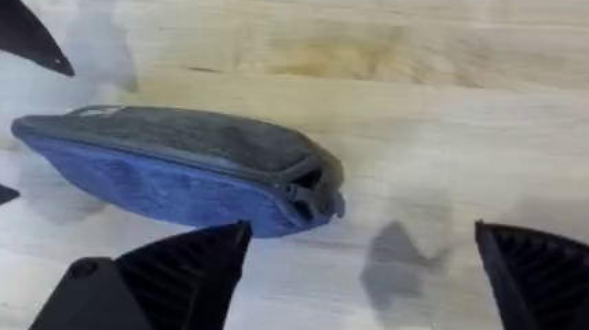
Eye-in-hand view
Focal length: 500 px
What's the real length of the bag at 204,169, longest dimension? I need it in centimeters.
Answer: 22.3 cm.
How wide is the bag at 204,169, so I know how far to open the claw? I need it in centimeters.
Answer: 8.7 cm.
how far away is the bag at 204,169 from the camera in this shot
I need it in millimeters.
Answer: 331 mm.
